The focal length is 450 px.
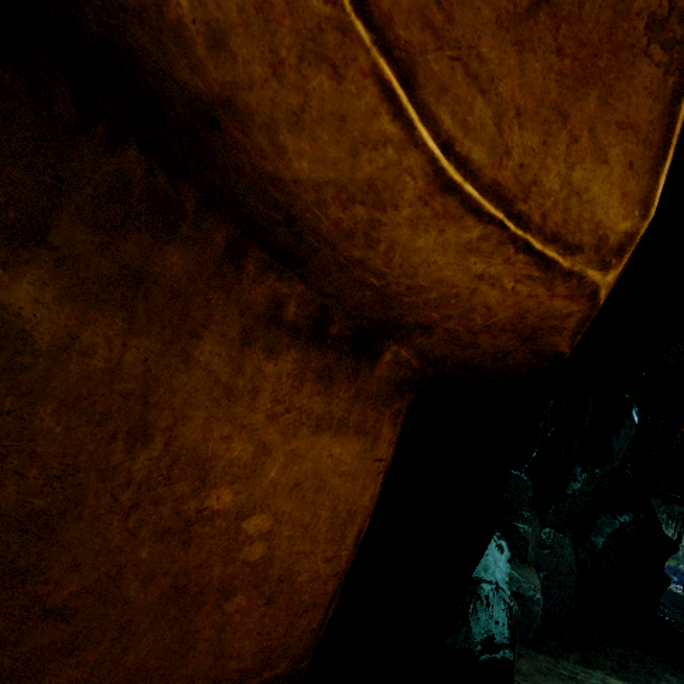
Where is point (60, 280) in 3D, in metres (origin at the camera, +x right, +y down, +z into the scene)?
(-1.05, -0.22, 1.82)

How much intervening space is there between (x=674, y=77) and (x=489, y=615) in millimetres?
6003

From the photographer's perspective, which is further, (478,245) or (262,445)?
(262,445)

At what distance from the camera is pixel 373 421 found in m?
2.21

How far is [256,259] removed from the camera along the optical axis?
6.65ft

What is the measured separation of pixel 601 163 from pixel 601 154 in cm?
3

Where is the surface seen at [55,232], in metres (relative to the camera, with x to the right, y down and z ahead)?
(-1.05, -0.40, 1.82)

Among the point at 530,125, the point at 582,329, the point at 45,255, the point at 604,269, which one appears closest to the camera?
the point at 530,125

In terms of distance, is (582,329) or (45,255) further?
(582,329)

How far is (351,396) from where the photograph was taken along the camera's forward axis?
2163mm

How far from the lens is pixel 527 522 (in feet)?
37.7

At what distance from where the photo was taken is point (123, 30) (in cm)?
143

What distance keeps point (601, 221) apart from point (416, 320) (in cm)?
84

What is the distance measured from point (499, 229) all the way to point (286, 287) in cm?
96

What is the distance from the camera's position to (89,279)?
1.86m

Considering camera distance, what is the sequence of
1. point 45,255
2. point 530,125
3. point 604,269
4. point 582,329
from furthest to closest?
point 582,329 → point 45,255 → point 604,269 → point 530,125

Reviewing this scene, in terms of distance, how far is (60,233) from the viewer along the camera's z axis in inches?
71.8

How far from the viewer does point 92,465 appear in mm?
1850

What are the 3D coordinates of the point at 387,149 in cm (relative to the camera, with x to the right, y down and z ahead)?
(15, -59, 143)

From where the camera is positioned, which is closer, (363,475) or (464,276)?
(464,276)

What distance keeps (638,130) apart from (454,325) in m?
1.02

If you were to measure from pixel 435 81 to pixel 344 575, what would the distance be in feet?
6.97

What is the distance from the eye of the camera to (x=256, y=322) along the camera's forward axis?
2.04 m
